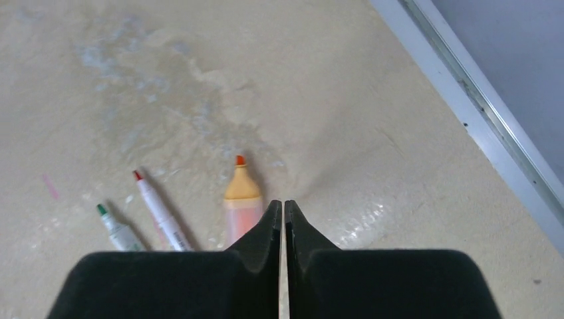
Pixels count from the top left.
(1) How much more remote from the camera is pixel <183, 28> than pixel <333, 284>?
[A] 7.0 centimetres
[B] 14.2 centimetres
Solution: [B]
(2) Depth to pixel <464, 85>, please.
[A] 19.8 centimetres
[B] 12.2 centimetres
[C] 7.5 centimetres
[D] 4.6 centimetres
Solution: [A]
(3) What's the depth to pixel <37, 153>?
[A] 55.8 centimetres
[B] 17.5 centimetres
[C] 31.3 centimetres
[D] 99.6 centimetres
Solution: [B]
(4) I'd like to know which is nearer the camera: pixel <299, 248> or pixel <524, 137>.
[A] pixel <524, 137>
[B] pixel <299, 248>
Solution: [B]
(5) please estimate depth for pixel <488, 245>
[A] 12.7 centimetres
[B] 19.9 centimetres
[C] 31.1 centimetres
[D] 8.1 centimetres
Solution: [B]
(6) How far does pixel <464, 85> sit from pixel <183, 28>?
[A] 37.7 centimetres
[B] 18.9 centimetres
[C] 150.1 centimetres
[D] 75.3 centimetres
Solution: [B]
(7) Straight-line distance, pixel <488, 245> to pixel <37, 153>?
[A] 7.3 centimetres
[B] 14.8 centimetres
[C] 30.1 centimetres
Solution: [C]
